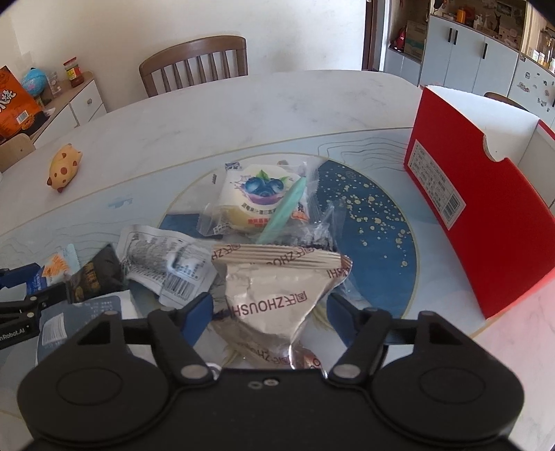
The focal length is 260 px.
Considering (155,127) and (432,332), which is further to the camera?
(155,127)

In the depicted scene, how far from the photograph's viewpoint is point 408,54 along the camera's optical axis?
1.89m

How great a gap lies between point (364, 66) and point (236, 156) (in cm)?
323.7

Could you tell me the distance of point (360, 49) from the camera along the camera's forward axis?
0.99 m

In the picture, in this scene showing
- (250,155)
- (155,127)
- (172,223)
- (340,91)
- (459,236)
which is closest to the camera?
(459,236)

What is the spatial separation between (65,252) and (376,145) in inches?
16.16

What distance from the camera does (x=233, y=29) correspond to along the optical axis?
83.6 centimetres

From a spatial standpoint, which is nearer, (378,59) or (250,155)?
(250,155)

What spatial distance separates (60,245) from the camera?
9.35 inches

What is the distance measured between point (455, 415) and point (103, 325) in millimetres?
105

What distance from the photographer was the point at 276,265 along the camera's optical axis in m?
0.15

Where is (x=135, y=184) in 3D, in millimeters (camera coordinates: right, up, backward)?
(-172, 66, -287)

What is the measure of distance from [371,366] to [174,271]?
17.0cm

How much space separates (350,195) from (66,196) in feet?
1.28

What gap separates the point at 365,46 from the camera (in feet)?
7.63

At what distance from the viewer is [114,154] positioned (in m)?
0.34

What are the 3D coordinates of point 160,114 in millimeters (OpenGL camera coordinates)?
(-204, 225, -404)

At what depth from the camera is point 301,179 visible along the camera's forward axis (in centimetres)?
20.0

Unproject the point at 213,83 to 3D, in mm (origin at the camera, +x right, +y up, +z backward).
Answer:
(-126, 326, -471)

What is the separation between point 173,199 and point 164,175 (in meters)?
0.05

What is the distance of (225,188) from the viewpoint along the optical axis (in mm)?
210

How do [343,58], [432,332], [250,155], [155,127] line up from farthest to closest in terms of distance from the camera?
[343,58]
[155,127]
[250,155]
[432,332]

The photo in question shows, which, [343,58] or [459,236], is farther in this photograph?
[343,58]
